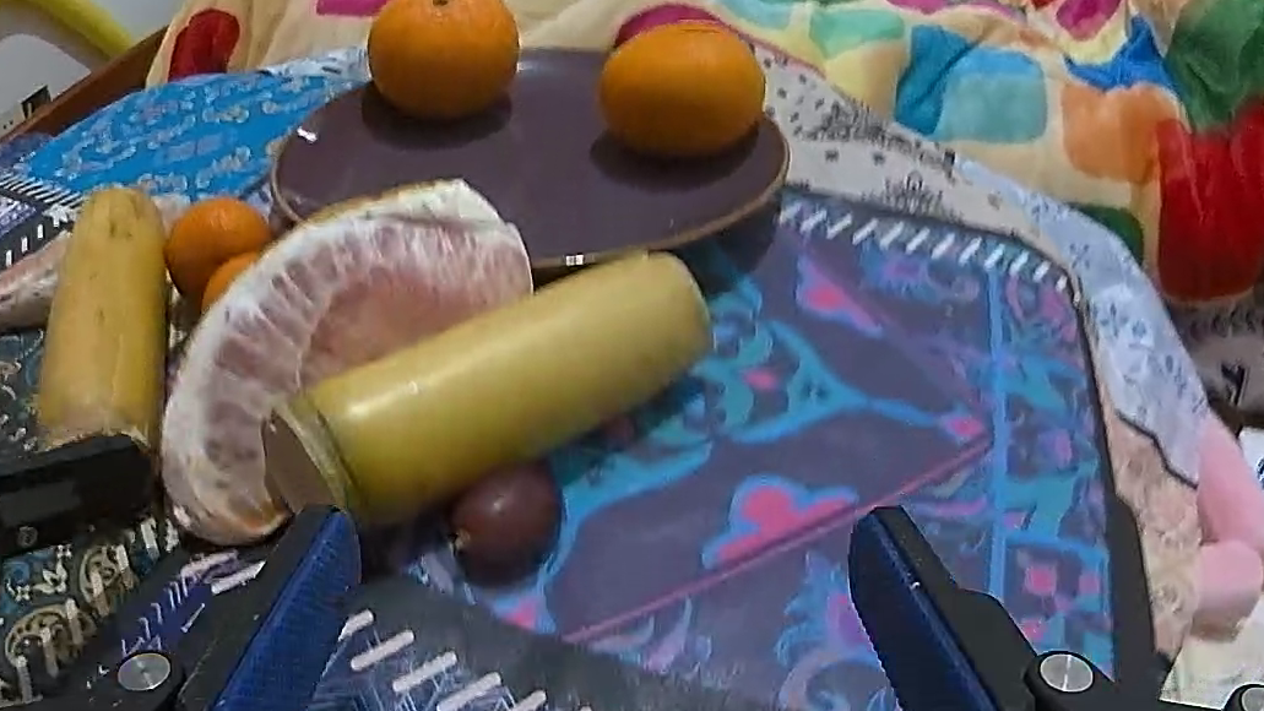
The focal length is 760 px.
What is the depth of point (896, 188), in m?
0.28
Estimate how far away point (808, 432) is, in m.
0.20
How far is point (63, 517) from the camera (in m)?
0.12
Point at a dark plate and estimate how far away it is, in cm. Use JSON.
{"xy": [543, 158], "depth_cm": 30.2}
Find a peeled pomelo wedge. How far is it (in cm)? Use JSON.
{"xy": [379, 275], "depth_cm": 18.4}
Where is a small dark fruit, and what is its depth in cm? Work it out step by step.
Location: (509, 513)
Edges: (454, 539), (561, 507)
Span in the image = √((561 − 454)² + (539 − 507)²) = 112 px
Physical span ≈ 2.5 cm
Distance = focal length × physical span / span in the image = 760 × 2.5 / 112 = 17.0 cm
